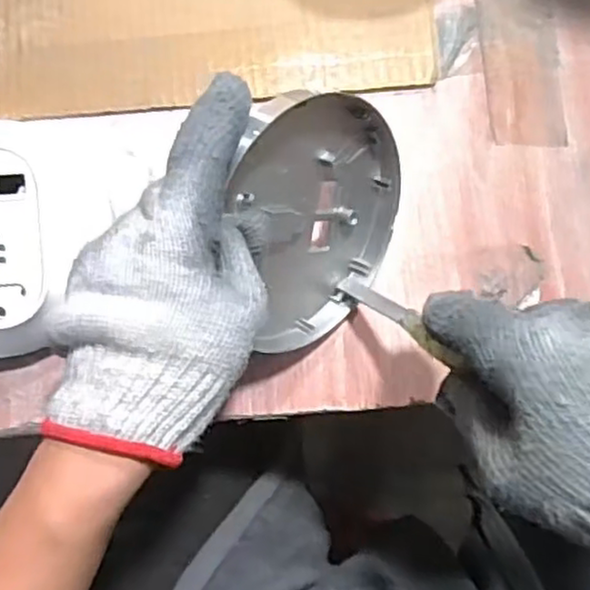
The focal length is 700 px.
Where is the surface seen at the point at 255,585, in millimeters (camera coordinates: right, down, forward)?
(-29, 195, 474)

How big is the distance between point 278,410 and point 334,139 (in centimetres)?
15.7

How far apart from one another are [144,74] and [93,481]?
25.8 cm

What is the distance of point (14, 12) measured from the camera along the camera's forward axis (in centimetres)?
42.0

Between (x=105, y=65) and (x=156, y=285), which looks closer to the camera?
(x=156, y=285)

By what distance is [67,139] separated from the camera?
404 millimetres

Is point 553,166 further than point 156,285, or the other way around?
point 553,166

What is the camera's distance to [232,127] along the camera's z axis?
0.976 feet

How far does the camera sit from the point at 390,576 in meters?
0.48

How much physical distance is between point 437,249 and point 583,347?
6.94 inches

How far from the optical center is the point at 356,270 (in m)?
0.41

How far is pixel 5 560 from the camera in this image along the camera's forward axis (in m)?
0.28

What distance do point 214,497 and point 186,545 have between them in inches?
1.43

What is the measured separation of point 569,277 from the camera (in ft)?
1.40

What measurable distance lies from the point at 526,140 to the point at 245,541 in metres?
0.32

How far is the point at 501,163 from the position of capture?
0.43m

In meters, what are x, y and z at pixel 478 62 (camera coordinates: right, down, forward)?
(0.111, -0.144, 0.439)

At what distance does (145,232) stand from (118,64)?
0.19 m

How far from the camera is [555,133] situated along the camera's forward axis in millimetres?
438

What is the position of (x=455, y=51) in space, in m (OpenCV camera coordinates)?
(0.096, -0.151, 0.437)
